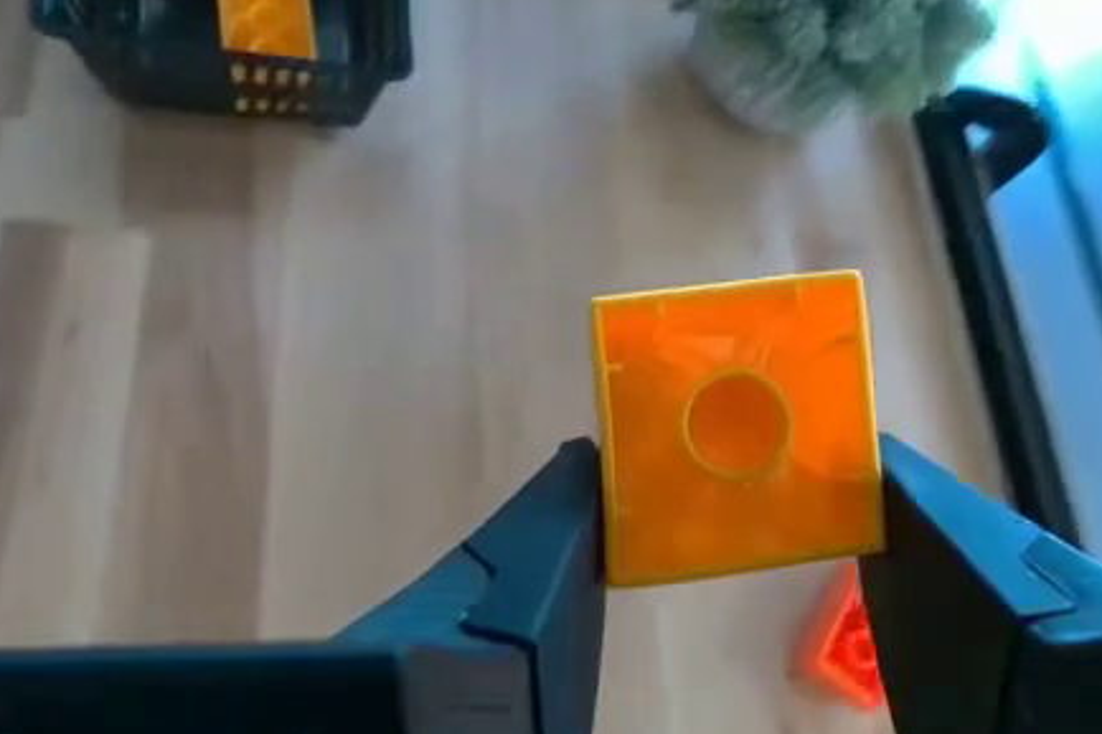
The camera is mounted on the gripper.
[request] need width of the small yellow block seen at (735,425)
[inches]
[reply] ~1.2 in
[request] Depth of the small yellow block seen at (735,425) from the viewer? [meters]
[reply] ~0.090 m
